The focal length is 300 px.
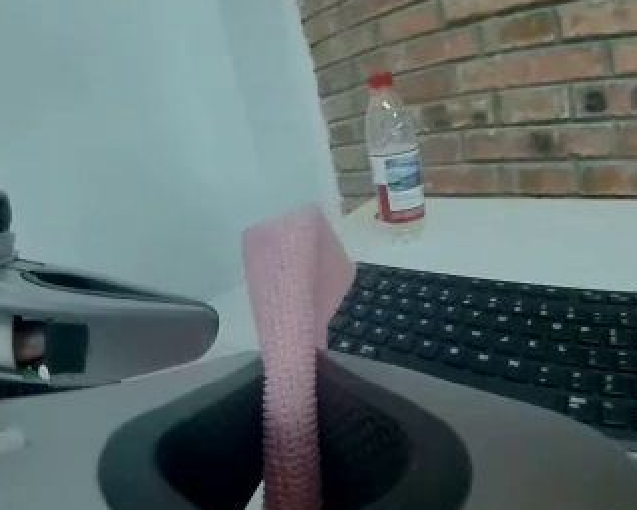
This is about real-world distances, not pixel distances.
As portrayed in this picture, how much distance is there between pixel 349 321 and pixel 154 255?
448 mm

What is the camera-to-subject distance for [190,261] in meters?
0.585

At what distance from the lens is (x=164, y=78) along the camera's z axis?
0.484 m

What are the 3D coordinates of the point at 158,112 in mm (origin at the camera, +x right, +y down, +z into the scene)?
(-311, -269, 491)

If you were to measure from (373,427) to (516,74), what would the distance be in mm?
523

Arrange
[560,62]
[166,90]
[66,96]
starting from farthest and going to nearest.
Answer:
[166,90]
[66,96]
[560,62]

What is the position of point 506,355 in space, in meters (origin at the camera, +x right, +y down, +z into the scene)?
(0.117, 0.066, 0.173)

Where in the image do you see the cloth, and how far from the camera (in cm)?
(293,383), 8.6 cm

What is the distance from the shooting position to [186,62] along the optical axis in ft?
1.659

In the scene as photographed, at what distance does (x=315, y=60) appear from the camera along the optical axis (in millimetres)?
570

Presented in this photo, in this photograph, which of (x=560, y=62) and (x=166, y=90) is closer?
(x=560, y=62)

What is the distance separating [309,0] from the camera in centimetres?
50.6

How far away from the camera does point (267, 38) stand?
50.5cm

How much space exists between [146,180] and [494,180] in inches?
24.77

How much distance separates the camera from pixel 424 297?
0.244 meters

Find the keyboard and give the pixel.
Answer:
[596, 353]

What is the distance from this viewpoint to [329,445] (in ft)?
0.288

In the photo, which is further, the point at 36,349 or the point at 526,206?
the point at 526,206

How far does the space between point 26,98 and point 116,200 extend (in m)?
0.245
